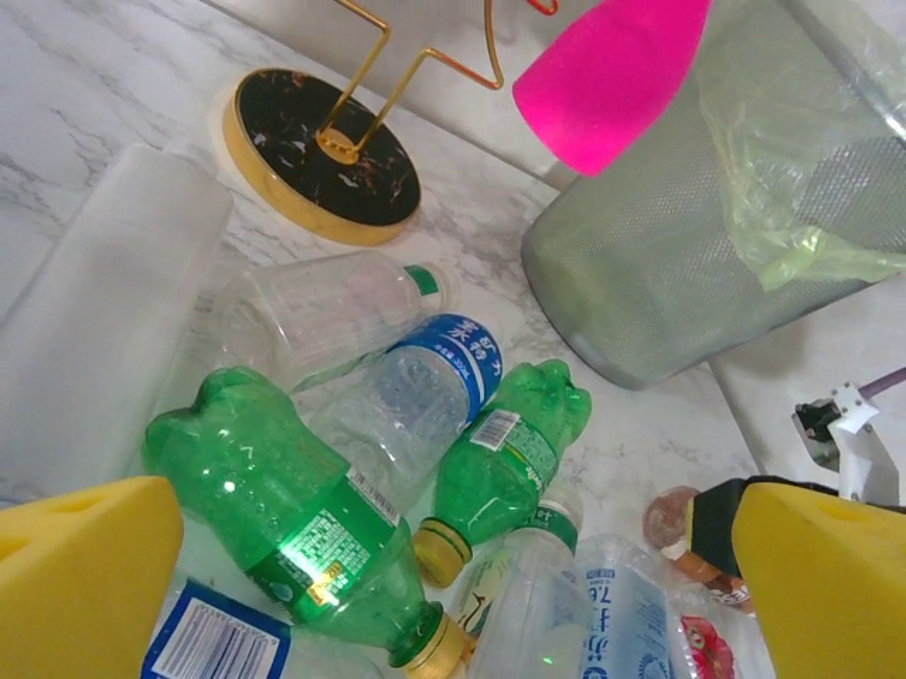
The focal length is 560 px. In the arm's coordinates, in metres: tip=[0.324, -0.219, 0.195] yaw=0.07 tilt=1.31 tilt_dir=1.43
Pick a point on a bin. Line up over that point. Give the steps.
Bin: pixel (666, 269)
Going straight down, the gripper lands at: (203, 640)
Error right in the picture ≈ 0.252 m
Error up in the picture ≈ 0.291 m
Picture right, in the arm's axes = (cos(yaw), sin(yaw)) = (cos(0.07), sin(0.07)) = (0.998, 0.070)
Picture up, in the arm's axes = (-sin(yaw), cos(yaw)) = (-0.070, 0.998)
Move = error right * picture right + error up * picture up = 0.252 * (0.998, 0.070) + 0.291 * (-0.070, 0.998) = (0.231, 0.308) m
Target = tip + move = (0.324, -0.219) + (0.231, 0.308) = (0.555, 0.089) m
Length of the move = sqrt(0.231^2 + 0.308^2) = 0.385 m
Lined up before moving (within 0.02 m)? 0.385 >= 0.02, so no
